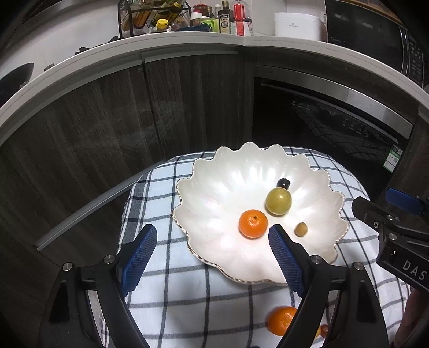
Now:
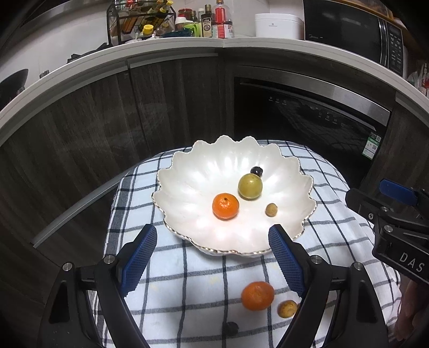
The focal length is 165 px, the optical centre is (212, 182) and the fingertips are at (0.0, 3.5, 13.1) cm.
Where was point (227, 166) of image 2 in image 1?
[252, 177]
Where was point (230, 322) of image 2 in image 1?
[253, 346]
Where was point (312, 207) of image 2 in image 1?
[344, 228]
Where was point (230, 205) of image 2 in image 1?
[260, 224]
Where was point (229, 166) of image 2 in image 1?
[254, 176]
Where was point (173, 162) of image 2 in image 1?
[194, 171]
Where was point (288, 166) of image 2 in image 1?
[317, 180]
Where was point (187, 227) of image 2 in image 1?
[210, 247]
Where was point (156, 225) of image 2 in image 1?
[174, 242]
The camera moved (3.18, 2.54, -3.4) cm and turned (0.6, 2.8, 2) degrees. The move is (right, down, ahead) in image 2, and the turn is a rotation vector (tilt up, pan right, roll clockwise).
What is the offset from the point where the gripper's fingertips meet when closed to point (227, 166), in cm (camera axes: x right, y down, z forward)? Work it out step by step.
Same point in image 1: (252, 177)
Lens distortion: too large to triangulate
Estimated depth ≈ 38.1 cm
Right of the camera = (x - centre x) * depth / focal length = (227 - 212) * 38.1 / 165 = 3.5 cm
Down from the camera = (y - centre y) * depth / focal length = (166 - 182) * 38.1 / 165 = -3.7 cm
Offset = (right, down, depth) - fingertips = (3.5, -3.7, 38.1) - (0.0, 3.5, 13.1) = (3.5, -7.2, 25.0) cm
Between the fingers? no
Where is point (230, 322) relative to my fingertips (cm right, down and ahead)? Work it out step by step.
Same point in image 1: (253, 346)
Lens distortion: too large to triangulate
Estimated depth ≈ 15.7 cm
Right of the camera ≈ 2.4 cm
Down from the camera ≈ 18.5 cm
Offset = (right, down, depth) - fingertips = (2.4, 18.5, 15.7) - (0.0, 3.5, 13.1) = (2.4, 15.0, 2.6) cm
Between the fingers? no
